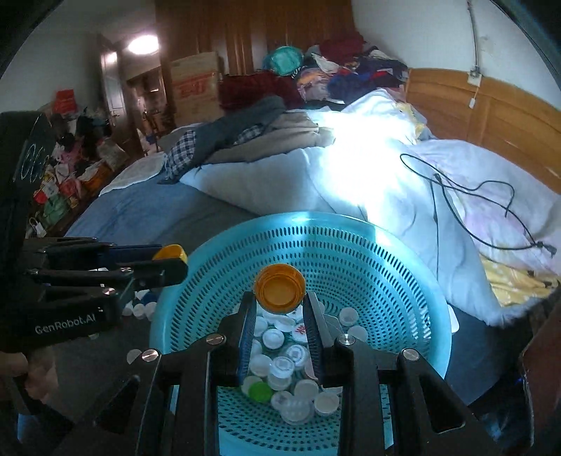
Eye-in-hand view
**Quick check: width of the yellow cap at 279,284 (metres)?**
about 0.028 metres

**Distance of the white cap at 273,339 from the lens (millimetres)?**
about 288 millimetres

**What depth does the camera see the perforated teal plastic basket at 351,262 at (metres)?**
about 0.342 metres

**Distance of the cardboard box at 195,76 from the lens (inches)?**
about 49.4 inches

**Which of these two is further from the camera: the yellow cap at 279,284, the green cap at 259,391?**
the green cap

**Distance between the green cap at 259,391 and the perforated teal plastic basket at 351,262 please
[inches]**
about 9.6 inches

